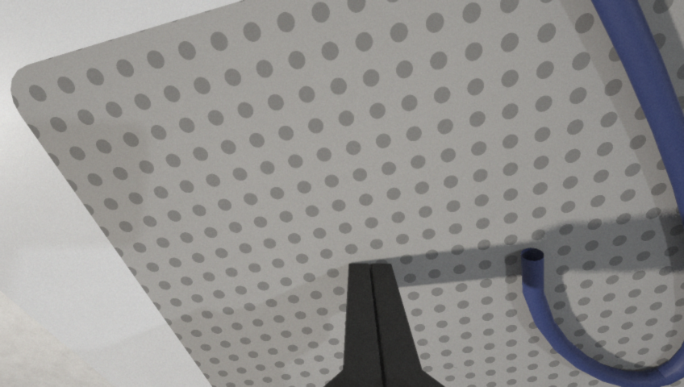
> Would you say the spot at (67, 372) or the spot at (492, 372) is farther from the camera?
The spot at (67, 372)
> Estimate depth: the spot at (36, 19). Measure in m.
0.079 m
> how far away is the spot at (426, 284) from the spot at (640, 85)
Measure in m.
0.083 m
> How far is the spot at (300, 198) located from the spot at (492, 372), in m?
0.117 m
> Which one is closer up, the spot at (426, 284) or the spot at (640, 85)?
The spot at (640, 85)
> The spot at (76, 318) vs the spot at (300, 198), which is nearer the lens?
The spot at (300, 198)
